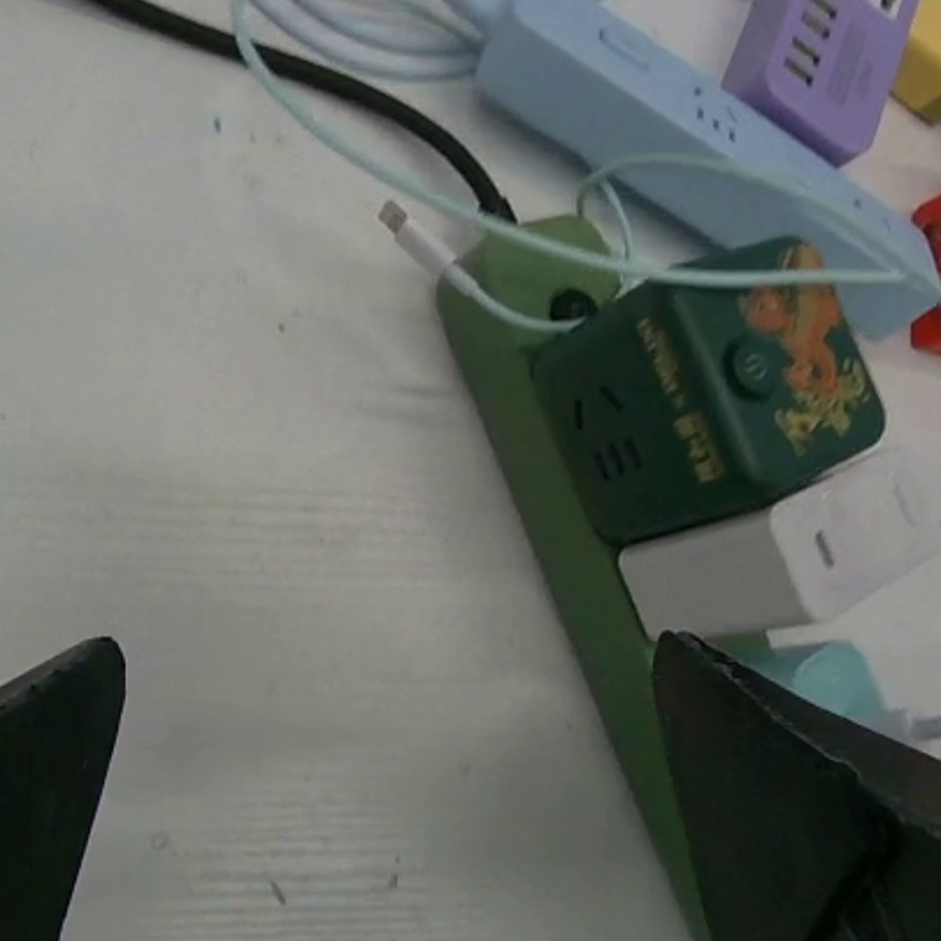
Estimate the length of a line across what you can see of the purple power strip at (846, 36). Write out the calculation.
Physical size ~ 5.5 cm
Opposite edges: (752, 5), (899, 54)
Size in pixels = sqrt((899 - 752)**2 + (54 - 5)**2) = 155 px
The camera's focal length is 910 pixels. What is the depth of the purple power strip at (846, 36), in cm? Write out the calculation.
Depth = focal length * physical size / size in pixels = 910 * 5.5 / 155 = 32.3 cm
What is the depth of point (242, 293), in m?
0.258
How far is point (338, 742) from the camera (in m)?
0.250
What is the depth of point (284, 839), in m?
0.241
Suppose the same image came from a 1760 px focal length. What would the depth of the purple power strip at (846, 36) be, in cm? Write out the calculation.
Depth = focal length * physical size / size in pixels = 1760 * 5.5 / 155 = 62.5 cm
